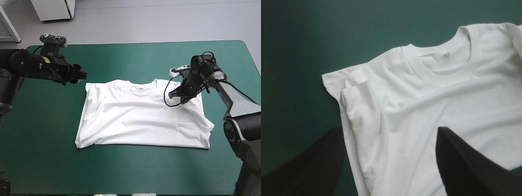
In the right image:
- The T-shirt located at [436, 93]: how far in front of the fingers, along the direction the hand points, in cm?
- 27.5 cm
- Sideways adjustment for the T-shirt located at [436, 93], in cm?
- 9.5 cm right
